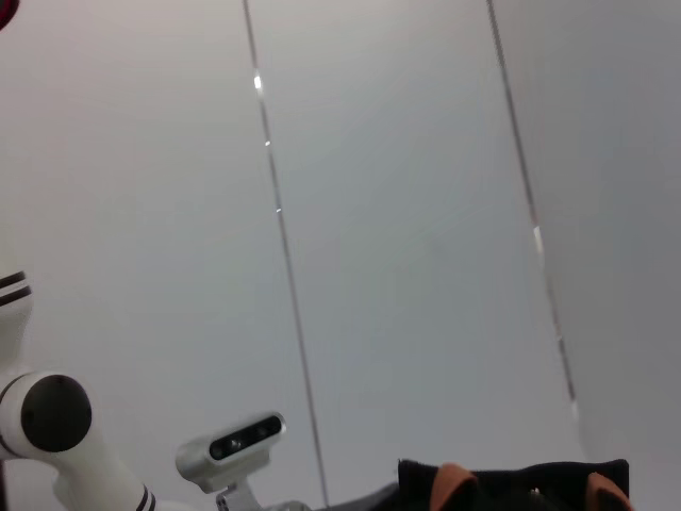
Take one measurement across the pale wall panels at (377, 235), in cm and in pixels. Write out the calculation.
Physical span ≈ 37.8 cm
Opposite edges: (293, 249), (528, 210)
Span in the image = sqrt((528 - 293)^2 + (249 - 210)^2) = 238 px
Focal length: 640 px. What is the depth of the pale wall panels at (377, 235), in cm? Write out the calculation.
Distance = focal length * physical span / span in the image = 640 * 37.8 / 238 = 101.6 cm
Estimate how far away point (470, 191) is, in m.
1.00
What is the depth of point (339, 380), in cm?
92.0
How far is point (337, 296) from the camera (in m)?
0.93
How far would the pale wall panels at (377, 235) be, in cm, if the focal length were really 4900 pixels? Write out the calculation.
Distance = focal length * physical span / span in the image = 4900 * 37.8 / 238 = 778.2 cm
